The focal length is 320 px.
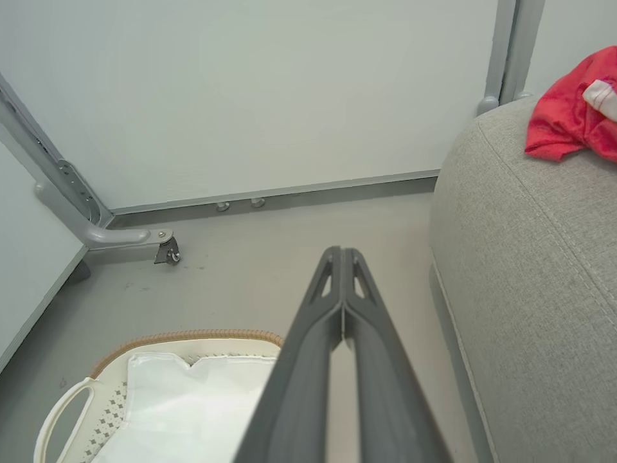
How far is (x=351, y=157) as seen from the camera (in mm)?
713

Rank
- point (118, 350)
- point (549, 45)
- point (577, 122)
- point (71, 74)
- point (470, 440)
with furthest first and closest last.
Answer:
1. point (71, 74)
2. point (549, 45)
3. point (118, 350)
4. point (470, 440)
5. point (577, 122)

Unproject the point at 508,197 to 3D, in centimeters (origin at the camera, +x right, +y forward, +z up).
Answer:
(18.5, 27.7, 3.1)

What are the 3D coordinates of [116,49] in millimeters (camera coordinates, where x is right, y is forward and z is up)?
(-354, 589, 337)

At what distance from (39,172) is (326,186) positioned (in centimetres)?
60.8

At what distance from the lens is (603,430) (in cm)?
16.3

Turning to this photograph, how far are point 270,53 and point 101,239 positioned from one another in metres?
0.555

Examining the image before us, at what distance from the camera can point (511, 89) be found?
0.582 metres

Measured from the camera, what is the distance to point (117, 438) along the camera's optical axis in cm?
43.2

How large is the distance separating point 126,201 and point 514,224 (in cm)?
87.3

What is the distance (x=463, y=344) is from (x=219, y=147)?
2.016ft

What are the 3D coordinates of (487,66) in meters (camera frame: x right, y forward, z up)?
(0.337, 0.560, 0.311)

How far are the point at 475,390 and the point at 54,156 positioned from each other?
938 millimetres

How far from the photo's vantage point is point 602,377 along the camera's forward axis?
170mm

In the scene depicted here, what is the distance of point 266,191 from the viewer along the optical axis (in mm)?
794

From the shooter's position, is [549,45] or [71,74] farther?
[71,74]

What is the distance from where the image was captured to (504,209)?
0.276 m

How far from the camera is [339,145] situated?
2.274ft

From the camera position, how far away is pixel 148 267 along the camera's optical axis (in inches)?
31.10

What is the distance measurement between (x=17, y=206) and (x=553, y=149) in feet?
2.786

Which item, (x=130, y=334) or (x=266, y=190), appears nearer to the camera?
(x=130, y=334)

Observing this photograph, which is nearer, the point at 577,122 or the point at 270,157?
the point at 577,122

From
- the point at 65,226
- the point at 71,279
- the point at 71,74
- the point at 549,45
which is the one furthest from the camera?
the point at 71,279
